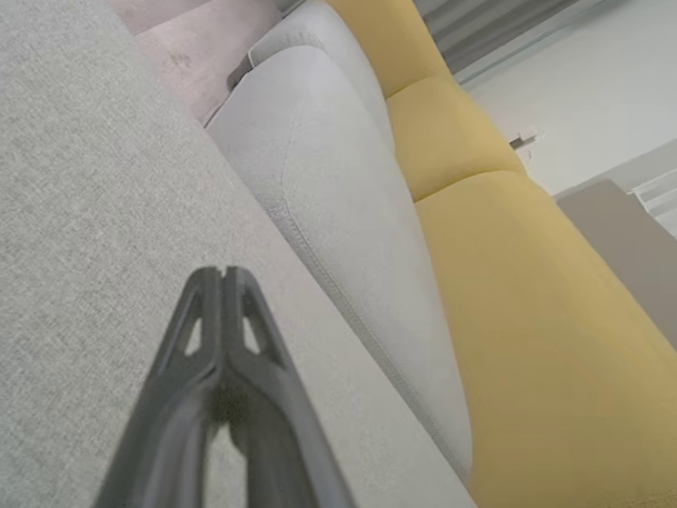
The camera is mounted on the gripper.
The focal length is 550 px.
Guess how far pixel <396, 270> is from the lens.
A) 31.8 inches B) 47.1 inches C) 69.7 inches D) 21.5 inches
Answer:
A)
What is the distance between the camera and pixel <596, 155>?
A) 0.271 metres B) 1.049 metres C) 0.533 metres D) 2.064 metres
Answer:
D)
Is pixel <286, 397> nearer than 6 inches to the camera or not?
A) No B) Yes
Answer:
B)
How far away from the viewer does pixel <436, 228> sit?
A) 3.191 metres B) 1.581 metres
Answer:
B)
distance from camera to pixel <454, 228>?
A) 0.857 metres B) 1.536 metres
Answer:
B)
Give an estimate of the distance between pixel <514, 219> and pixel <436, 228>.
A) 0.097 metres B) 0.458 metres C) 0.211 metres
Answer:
C)
